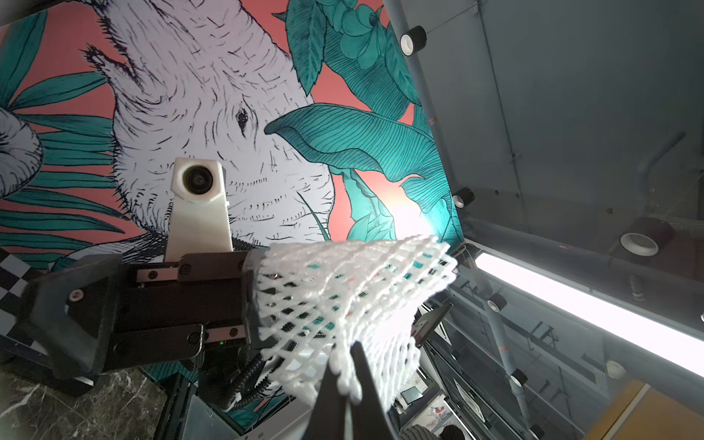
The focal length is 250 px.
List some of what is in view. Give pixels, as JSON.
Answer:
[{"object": "foam net", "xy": [342, 296]}]

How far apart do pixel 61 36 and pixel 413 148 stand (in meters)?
0.80

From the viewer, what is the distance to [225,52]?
1.816 ft

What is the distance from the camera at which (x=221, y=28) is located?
0.54m

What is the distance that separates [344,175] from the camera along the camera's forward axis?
68.8 cm

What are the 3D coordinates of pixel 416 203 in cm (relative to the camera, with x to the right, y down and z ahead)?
(22.5, -3.1, 78.5)

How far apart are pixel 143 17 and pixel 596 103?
9.043 ft

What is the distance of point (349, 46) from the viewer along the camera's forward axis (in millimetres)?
634

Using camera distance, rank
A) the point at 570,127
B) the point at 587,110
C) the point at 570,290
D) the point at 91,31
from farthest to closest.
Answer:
the point at 570,127, the point at 587,110, the point at 570,290, the point at 91,31

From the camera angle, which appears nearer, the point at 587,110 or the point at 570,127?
the point at 587,110

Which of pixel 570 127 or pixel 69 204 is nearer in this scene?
pixel 69 204

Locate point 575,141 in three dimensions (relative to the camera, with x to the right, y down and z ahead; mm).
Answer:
(1992, -586, 2138)

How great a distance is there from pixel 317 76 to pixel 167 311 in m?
0.59

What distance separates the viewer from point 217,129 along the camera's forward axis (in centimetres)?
57.2

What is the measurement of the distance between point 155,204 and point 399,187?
0.63 m

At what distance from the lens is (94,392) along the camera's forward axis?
434 millimetres

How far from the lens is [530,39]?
2011 millimetres

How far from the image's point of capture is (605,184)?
83.92 inches
